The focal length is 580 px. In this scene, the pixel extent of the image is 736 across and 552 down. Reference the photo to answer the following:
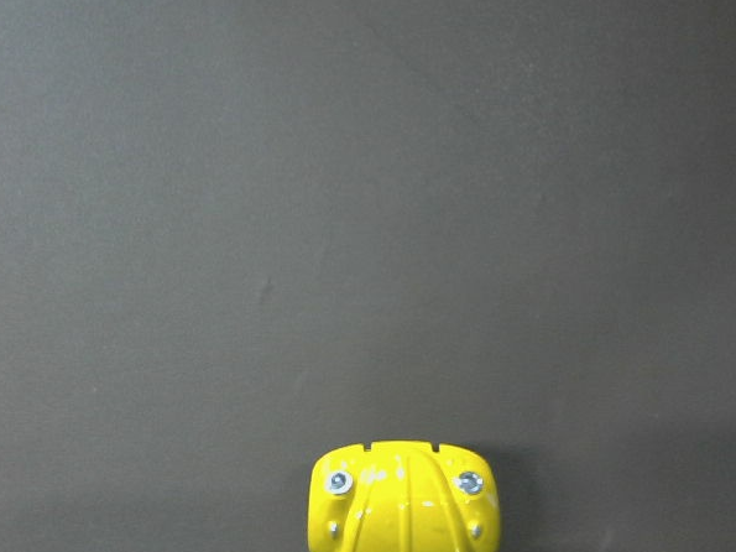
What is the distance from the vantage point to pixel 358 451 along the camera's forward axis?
146 millimetres

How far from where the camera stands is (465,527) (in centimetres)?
13.5

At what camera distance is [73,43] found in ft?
0.596

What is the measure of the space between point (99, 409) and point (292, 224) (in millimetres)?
83

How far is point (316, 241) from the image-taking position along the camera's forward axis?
0.596 ft

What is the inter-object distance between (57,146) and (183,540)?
0.424ft

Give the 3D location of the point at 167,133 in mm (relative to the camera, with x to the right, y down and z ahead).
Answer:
(-63, -45, 182)

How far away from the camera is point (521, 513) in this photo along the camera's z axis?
7.10 inches

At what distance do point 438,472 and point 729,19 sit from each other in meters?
0.173

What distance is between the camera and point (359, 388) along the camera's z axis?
0.592 ft

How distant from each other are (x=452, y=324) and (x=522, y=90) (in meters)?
0.078

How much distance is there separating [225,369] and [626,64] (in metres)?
0.161

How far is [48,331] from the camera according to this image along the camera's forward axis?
178 mm

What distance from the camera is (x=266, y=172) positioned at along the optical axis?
182 mm

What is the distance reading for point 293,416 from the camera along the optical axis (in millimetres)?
179

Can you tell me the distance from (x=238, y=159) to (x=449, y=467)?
0.366ft

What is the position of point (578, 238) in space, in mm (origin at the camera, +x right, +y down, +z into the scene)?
(67, -12, 184)

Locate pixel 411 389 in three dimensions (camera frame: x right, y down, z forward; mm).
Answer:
(14, 36, 181)
